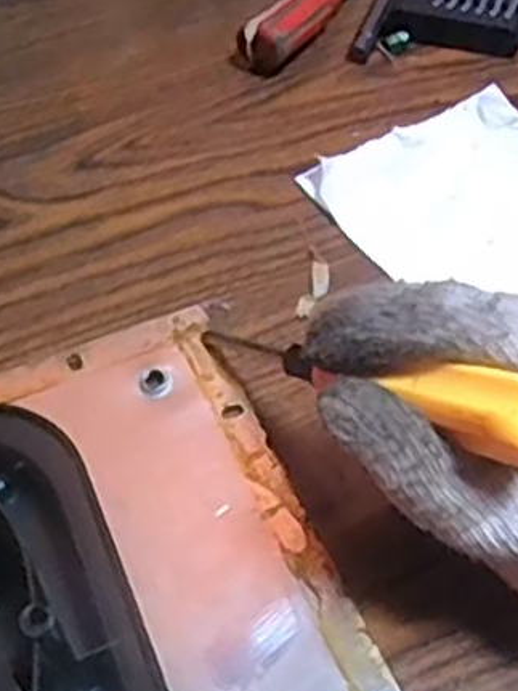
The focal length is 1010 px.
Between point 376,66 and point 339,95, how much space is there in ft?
0.092

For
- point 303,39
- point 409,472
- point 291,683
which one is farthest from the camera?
point 303,39

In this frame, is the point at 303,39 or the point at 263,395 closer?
the point at 263,395

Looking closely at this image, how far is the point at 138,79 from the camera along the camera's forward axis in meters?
0.465

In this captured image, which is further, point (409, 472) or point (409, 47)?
point (409, 47)

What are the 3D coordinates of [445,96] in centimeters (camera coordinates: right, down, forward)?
(8.4, -11.2, 44.6)

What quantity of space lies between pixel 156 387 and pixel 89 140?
143 mm

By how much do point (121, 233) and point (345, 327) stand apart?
0.164m

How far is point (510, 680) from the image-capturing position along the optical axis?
0.282 meters

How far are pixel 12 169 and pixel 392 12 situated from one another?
193 mm

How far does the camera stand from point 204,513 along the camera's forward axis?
319mm

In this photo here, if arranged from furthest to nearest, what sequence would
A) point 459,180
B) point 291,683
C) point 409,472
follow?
point 459,180
point 291,683
point 409,472

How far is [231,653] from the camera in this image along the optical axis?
289 mm

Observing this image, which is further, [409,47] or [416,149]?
[409,47]

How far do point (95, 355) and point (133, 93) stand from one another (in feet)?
0.511

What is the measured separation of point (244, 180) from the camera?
417mm

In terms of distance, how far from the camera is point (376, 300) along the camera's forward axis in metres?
0.258

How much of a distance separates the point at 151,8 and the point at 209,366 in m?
0.233

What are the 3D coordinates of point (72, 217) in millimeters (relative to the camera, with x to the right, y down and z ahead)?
(-75, -52, 406)

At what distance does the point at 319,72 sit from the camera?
463mm

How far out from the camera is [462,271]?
381 mm

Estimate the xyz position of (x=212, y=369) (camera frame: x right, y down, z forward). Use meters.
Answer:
(-0.016, 0.008, 0.353)

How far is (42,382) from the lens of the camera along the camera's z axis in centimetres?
35.1
